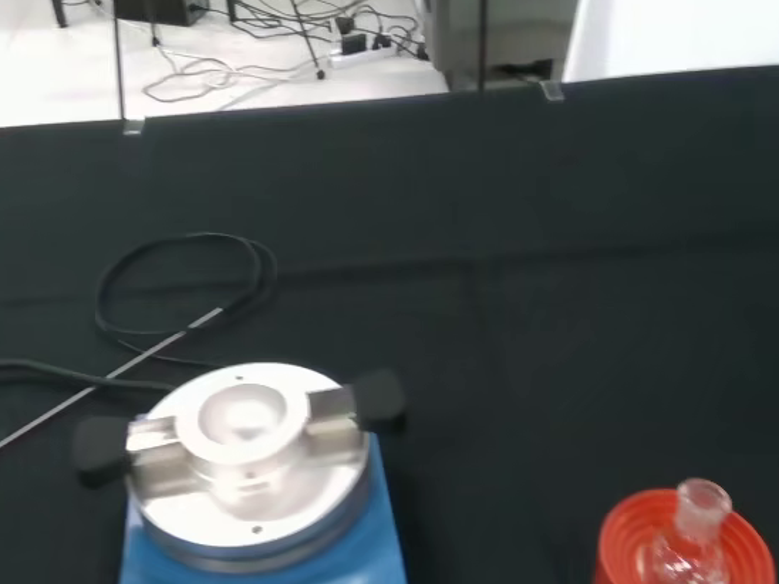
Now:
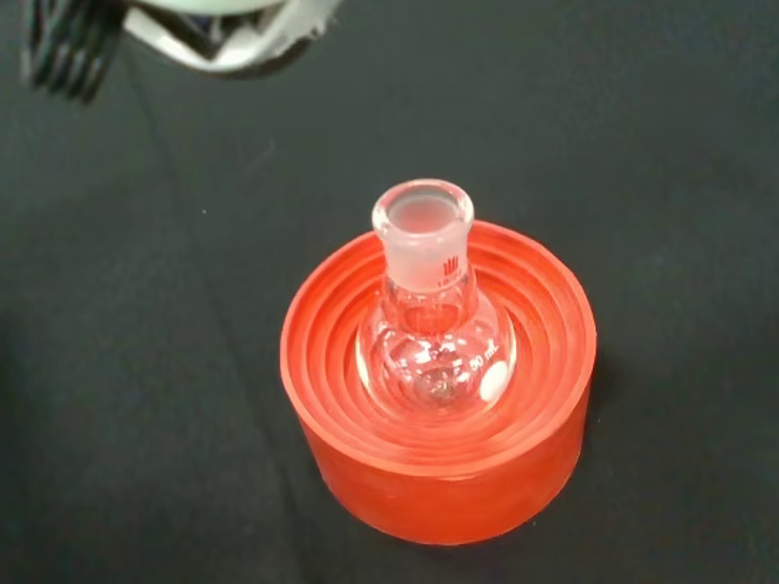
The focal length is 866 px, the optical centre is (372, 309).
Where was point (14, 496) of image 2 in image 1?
[422, 579]
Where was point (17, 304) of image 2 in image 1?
[421, 468]
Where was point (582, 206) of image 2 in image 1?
[767, 503]
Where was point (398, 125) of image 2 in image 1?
[655, 419]
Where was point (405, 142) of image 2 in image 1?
[659, 432]
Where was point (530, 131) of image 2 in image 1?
[740, 446]
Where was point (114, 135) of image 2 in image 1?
[476, 378]
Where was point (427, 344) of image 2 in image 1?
[686, 563]
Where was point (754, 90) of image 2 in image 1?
out of view
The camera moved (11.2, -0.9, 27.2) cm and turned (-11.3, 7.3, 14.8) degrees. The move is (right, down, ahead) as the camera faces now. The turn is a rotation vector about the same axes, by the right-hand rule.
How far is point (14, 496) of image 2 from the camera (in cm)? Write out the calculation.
In image 1: (422, 579)
Lens distortion: small
Without the rotation = (422, 579) rotated by (11.3, -7.3, -14.8) degrees = (356, 395)
Shift in x = 356 − 14 = 342 px
Pixels from centre = 356 − 372 = -16 px
Depth = (focal length × move right − pixels from centre × move ahead) / shift = (866 × 11.2 − (-16) × 27.2) / 342 = (9699.2 − (-435.2)) / 342 = 10134.4 / 342 = 29.6 cm
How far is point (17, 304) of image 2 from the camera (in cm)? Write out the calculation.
In image 1: (421, 468)
Lens distortion: small
Without the rotation = (421, 468) rotated by (11.3, -7.3, -14.8) degrees = (328, 294)
Shift in x = 328 − 17 = 311 px
Pixels from centre = 328 − 372 = -44 px
Depth = (focal length × move right − pixels from centre × move ahead) / shift = (866 × 11.2 − (-44) × 27.2) / 311 = (9699.2 − (-1196.8)) / 311 = 10896 / 311 = 35.0 cm
